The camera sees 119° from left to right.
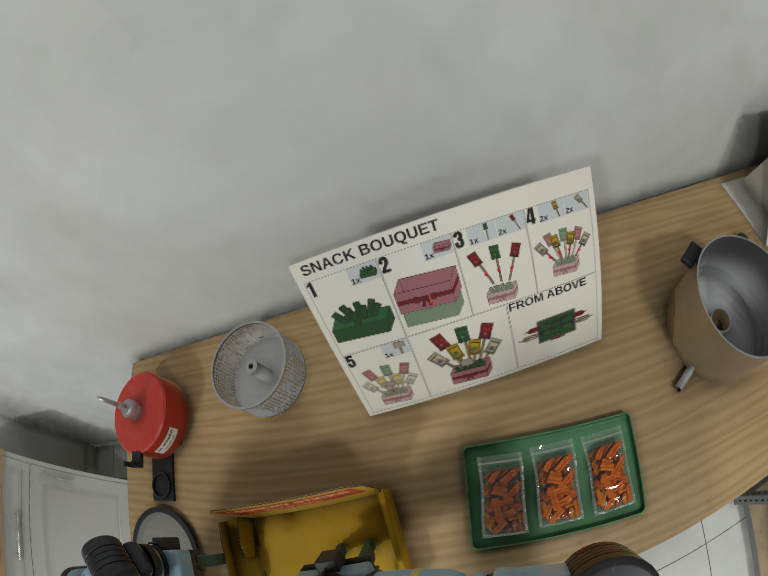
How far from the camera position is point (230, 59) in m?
0.332

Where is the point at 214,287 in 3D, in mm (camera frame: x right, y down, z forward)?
(-330, -1, 670)

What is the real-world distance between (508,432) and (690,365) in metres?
0.344

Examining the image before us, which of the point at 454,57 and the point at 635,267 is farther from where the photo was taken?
the point at 635,267

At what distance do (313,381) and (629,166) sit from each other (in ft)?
2.436

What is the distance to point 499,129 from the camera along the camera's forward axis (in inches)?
19.16

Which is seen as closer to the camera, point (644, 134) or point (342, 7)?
point (342, 7)

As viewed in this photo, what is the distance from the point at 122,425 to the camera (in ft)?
2.116

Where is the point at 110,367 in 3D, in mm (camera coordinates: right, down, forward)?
(-809, 235, 871)

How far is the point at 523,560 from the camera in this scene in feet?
1.402

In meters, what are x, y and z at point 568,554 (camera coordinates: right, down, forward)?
(0.280, 0.404, 0.410)

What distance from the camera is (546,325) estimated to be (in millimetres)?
533

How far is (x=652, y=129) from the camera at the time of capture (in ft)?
1.665

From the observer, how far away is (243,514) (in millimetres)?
510

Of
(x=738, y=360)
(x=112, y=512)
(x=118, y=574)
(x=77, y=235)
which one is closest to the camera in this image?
(x=118, y=574)

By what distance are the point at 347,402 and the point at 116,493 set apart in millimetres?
1585

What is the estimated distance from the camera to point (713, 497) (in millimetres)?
362

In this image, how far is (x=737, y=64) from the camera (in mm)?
368

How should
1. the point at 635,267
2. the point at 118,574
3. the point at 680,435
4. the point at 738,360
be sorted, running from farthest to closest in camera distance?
the point at 635,267
the point at 680,435
the point at 738,360
the point at 118,574

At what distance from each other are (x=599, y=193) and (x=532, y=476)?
544 mm

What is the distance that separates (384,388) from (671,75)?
2.346 feet

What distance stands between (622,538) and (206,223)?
32.27 inches

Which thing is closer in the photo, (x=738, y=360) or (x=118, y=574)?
(x=118, y=574)
